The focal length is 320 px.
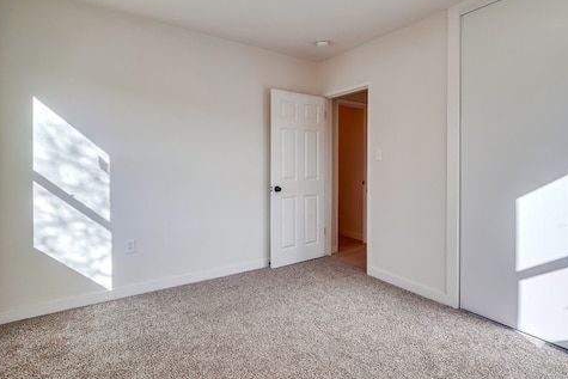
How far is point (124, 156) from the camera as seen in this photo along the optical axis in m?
2.97

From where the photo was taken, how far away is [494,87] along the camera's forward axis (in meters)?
2.19

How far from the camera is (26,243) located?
8.84 ft

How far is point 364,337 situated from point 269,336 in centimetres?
65

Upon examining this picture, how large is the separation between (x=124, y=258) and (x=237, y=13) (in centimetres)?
240

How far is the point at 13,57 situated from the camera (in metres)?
2.56

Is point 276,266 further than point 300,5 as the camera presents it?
Yes

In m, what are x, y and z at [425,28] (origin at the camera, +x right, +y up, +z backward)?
(1.28, 1.46, -2.65)

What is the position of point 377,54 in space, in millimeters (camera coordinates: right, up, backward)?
(991, 1428, -3160)

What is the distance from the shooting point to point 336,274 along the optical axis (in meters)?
3.48

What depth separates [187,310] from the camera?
109 inches

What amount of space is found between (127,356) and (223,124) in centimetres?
217

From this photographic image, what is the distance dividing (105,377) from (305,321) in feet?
4.15

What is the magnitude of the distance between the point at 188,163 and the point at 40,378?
188 cm

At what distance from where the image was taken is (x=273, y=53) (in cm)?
368

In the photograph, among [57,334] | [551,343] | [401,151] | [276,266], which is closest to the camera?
[551,343]

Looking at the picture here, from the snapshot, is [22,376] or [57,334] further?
[57,334]

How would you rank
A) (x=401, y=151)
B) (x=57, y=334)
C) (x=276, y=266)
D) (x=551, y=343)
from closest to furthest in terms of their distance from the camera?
(x=551, y=343) < (x=57, y=334) < (x=401, y=151) < (x=276, y=266)

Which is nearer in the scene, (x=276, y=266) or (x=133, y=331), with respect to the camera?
(x=133, y=331)

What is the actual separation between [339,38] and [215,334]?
9.58 ft

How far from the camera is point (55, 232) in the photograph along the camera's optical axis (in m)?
2.77

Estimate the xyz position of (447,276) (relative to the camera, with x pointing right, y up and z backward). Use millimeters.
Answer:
(1397, -734, -2610)

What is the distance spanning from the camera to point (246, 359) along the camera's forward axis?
6.72 feet
